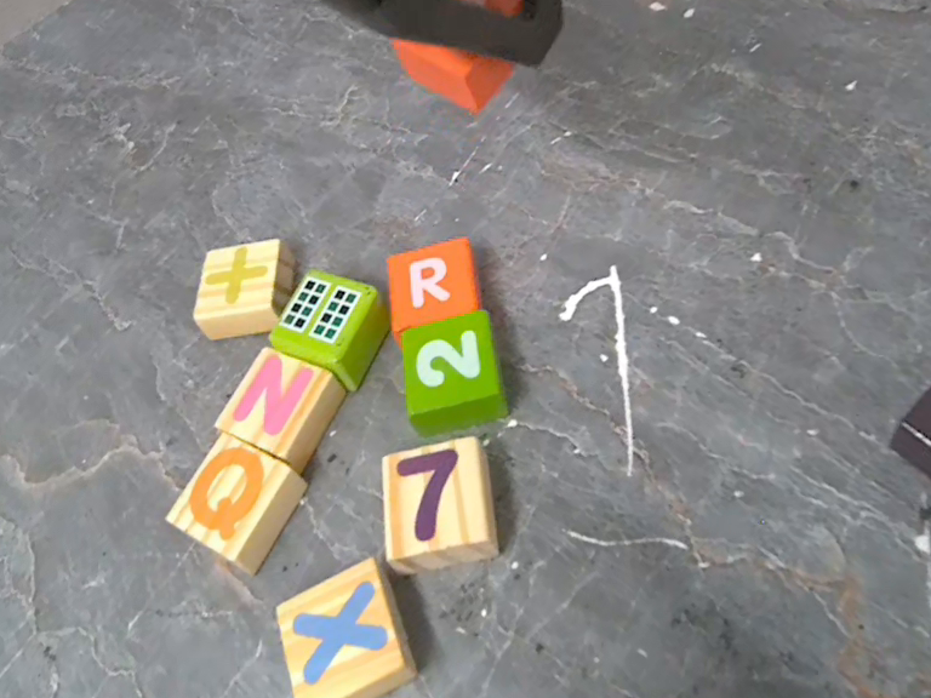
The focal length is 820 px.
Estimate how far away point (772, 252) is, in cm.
26.5
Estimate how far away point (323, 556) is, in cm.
24.3
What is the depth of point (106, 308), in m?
0.319
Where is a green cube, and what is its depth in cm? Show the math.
Location: (457, 400)
Edge pixels: (406, 385), (498, 365)
Size in pixels = √((498 - 406)² + (385 - 365)²) = 94 px
True size ≈ 2.9 cm
Depth = focal length × true size / size in pixels = 820 × 2.9 / 94 = 25.3 cm
